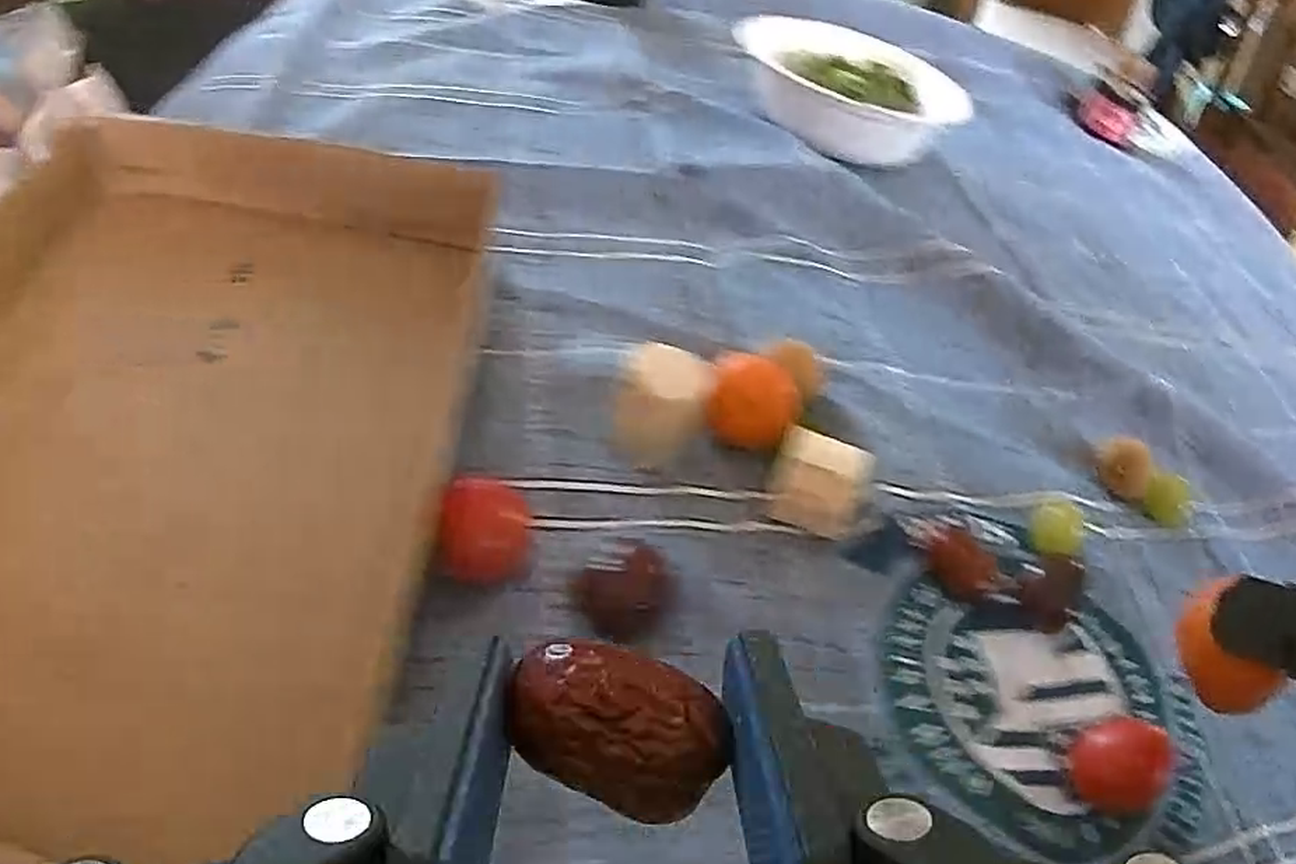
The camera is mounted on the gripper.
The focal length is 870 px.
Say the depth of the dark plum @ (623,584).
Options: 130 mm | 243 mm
243 mm
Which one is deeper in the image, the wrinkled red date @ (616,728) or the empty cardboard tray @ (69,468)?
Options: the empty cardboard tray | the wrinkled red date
the empty cardboard tray
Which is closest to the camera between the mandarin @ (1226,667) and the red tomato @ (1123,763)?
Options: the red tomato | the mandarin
the mandarin
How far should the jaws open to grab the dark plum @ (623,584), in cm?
2.9 cm.
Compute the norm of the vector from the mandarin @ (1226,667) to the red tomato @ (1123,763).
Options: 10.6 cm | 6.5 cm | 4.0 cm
6.5 cm
